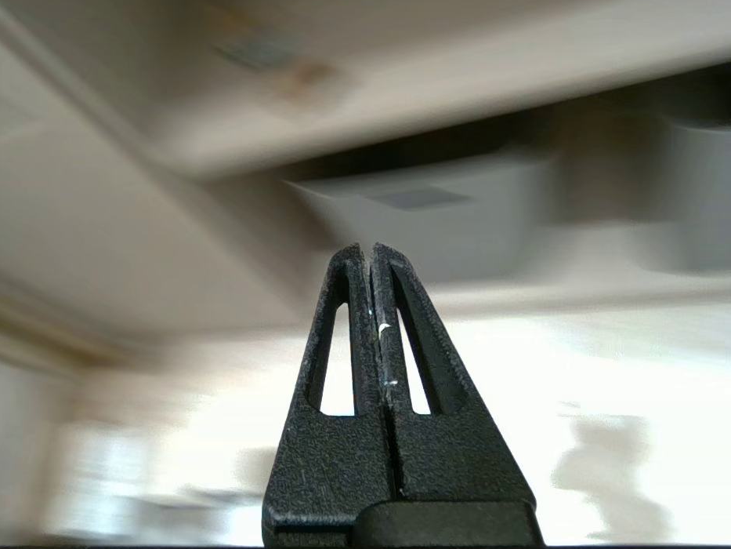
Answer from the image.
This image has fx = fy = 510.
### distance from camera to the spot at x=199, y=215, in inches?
21.2

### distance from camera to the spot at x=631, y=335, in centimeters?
69.3

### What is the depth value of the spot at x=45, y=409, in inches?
32.9

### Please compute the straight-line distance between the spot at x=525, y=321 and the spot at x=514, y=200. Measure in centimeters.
26.4

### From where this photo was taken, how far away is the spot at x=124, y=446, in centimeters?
86.3

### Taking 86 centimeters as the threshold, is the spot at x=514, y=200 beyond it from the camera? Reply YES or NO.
NO

